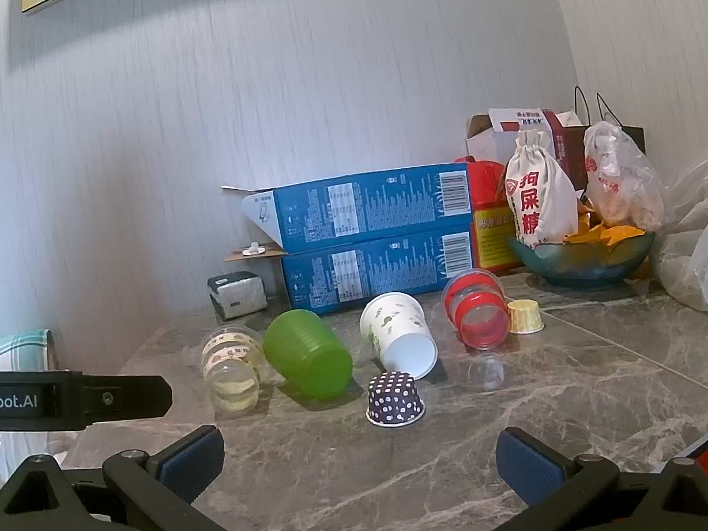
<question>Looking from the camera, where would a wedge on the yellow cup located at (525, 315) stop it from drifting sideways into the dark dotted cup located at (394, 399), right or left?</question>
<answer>left</answer>
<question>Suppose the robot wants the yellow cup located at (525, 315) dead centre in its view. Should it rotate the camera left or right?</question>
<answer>right</answer>
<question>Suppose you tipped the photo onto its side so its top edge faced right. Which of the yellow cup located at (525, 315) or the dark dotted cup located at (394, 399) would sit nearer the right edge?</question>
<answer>the yellow cup</answer>
